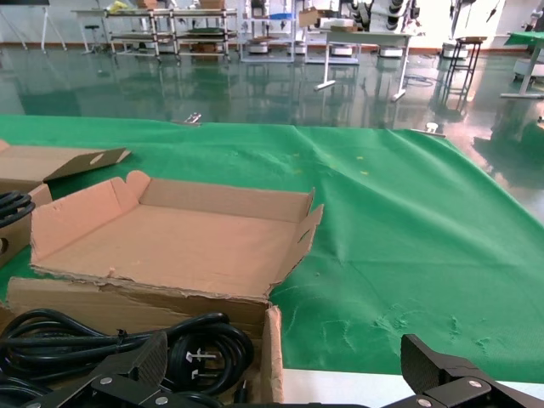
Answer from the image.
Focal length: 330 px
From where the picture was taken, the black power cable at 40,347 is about 9 inches away.
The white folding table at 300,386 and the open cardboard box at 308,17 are 136 inches apart.
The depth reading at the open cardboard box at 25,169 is 20 inches.
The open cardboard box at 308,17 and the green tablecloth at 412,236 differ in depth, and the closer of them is the green tablecloth.
